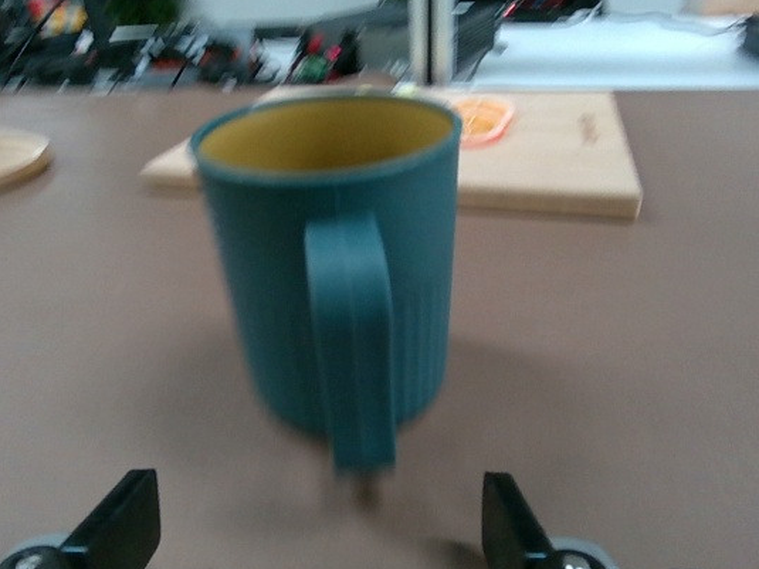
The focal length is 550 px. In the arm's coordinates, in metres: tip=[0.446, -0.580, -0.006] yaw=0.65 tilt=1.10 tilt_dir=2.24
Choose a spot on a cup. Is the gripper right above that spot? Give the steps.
Cup: at (331, 263)
Spot straight below the gripper: (321, 510)
Gap right in the picture ≈ 0.010 m
Gap up in the picture ≈ 0.005 m
Picture right, in the arm's axes = (cos(yaw), sin(yaw)) = (cos(0.65), sin(0.65)) = (0.796, 0.605)
Picture up, in the arm's axes = (-sin(yaw), cos(yaw)) = (-0.605, 0.796)
Move = gap right × picture right + gap up × picture up = 0.010 × (0.796, 0.605) + 0.005 × (-0.605, 0.796) = (0.005, 0.010) m
Goal = tip + move = (0.446, -0.580) + (0.005, 0.010) = (0.451, -0.570) m
Distance to move = √(0.005² + 0.010²) = 0.011 m
Lined up (within 0.02 m)? 0.011 < 0.02, so yes
